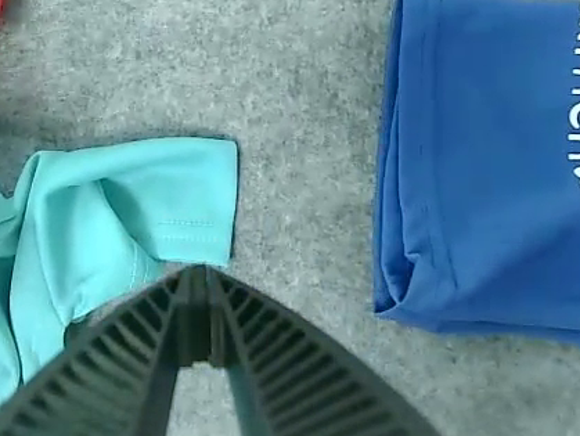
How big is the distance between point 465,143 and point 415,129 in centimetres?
2.2

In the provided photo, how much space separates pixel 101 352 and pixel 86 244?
16.0 cm

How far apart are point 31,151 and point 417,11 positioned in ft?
0.606

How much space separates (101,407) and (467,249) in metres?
0.191

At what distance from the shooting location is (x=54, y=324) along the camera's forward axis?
0.249 m

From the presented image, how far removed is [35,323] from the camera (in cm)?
24.9

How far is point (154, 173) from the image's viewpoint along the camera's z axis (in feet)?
0.894

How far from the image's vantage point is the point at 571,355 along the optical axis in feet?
0.939

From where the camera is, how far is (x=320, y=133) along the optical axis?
28.4 cm

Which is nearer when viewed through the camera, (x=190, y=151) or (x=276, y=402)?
(x=276, y=402)

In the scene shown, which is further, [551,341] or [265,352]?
[551,341]

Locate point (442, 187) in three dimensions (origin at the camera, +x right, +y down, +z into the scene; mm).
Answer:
(63, -13, 265)

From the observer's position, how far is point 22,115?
28.0cm

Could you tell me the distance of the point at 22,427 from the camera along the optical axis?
0.086 meters

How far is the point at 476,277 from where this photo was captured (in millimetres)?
249

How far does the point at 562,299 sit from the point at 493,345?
3.8 cm

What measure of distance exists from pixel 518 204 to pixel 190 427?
170mm

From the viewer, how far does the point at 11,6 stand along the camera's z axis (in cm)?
28.0

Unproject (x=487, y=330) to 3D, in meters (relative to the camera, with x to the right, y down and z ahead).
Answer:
(0.083, 0.047, 0.274)

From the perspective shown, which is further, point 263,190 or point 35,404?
point 263,190

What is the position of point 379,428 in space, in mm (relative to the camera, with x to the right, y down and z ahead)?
(12, 28, 88)
